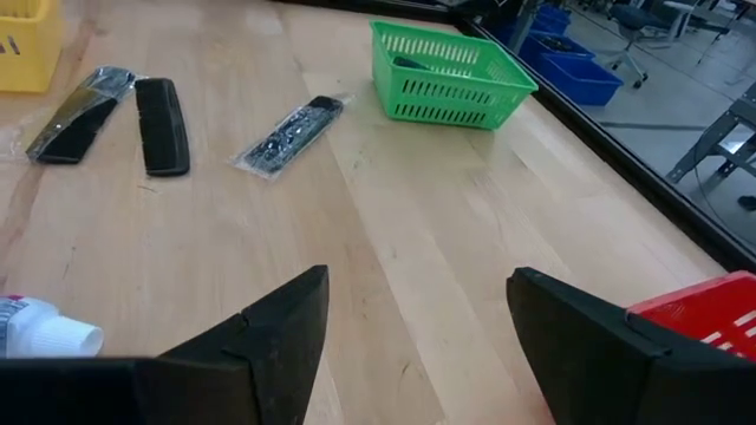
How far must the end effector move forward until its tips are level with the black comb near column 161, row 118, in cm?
Approximately 19.7 cm
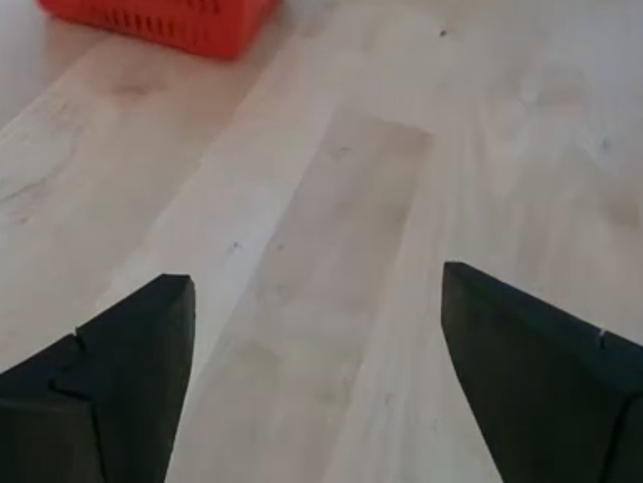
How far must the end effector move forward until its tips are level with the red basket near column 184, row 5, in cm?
Approximately 19.2 cm
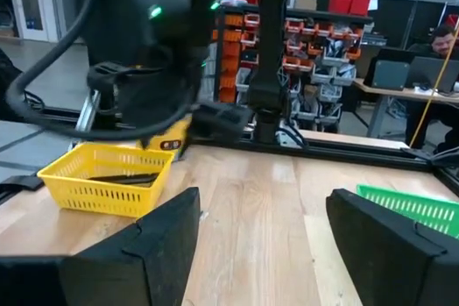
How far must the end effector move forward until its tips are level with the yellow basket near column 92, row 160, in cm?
Approximately 31.9 cm
